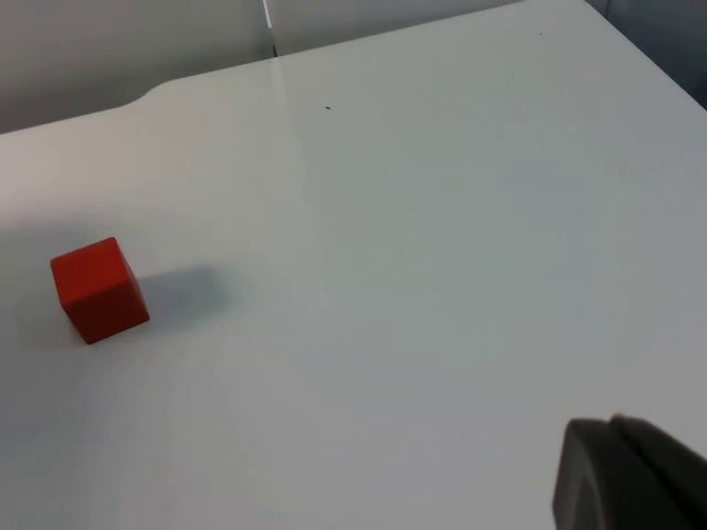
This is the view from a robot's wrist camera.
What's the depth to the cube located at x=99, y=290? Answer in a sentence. The cube located at x=99, y=290 appears at a camera distance of 48.0 centimetres.
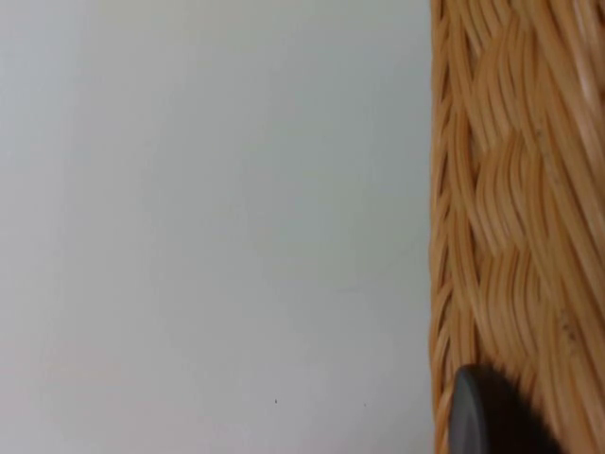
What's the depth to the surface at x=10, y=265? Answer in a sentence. The surface at x=10, y=265 appears at a camera distance of 18.7 centimetres.
